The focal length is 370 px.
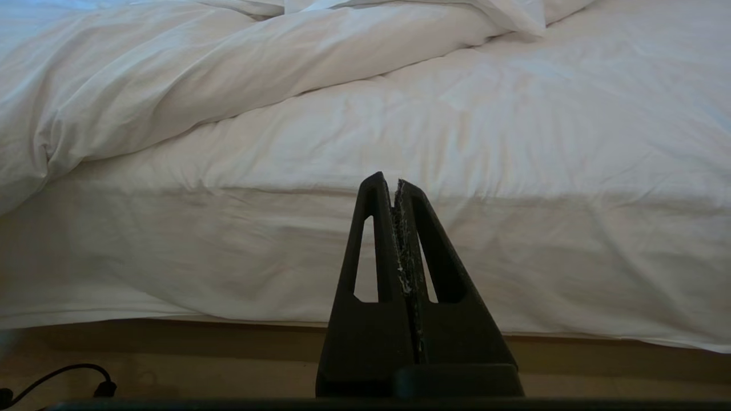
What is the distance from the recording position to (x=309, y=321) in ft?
1.678

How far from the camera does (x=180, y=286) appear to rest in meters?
0.494

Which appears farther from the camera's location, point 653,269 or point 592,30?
point 592,30

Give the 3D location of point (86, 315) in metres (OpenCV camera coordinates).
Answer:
(-0.407, 0.161, 0.539)

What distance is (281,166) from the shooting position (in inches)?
15.72

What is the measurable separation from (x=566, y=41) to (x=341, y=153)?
0.465 m

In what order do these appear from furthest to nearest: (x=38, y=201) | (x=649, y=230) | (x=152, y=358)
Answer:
(x=152, y=358)
(x=38, y=201)
(x=649, y=230)

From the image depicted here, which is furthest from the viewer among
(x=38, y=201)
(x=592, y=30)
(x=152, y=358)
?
(x=152, y=358)

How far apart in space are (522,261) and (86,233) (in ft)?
1.723

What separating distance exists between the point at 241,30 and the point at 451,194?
0.306 meters

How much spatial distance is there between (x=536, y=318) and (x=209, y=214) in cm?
42.1

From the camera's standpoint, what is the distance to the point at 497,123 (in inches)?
16.89

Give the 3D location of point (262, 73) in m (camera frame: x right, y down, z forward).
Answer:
(-0.115, -0.150, 0.415)

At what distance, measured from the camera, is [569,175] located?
14.98 inches

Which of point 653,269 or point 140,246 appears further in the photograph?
point 140,246

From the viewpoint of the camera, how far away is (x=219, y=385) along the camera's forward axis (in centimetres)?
75.0

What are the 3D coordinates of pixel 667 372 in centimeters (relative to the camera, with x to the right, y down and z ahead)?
(58.9, 32.3, 71.1)

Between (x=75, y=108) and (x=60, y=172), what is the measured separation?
7.8cm

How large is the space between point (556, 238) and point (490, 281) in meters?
0.089

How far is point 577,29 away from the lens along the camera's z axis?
647 millimetres

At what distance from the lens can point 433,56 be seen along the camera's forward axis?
53.7cm

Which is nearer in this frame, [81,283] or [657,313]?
[657,313]

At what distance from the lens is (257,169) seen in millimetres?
400
